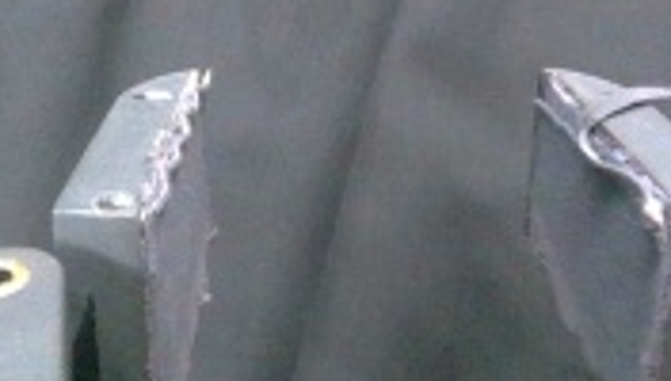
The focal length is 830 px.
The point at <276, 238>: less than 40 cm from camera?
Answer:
yes
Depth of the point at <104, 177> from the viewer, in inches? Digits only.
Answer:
3.2
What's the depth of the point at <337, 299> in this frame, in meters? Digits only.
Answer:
0.175
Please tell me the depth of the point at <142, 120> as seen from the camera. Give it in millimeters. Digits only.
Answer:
95
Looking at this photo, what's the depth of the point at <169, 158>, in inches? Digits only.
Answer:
3.5
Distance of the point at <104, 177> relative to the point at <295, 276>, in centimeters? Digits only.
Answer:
9.7
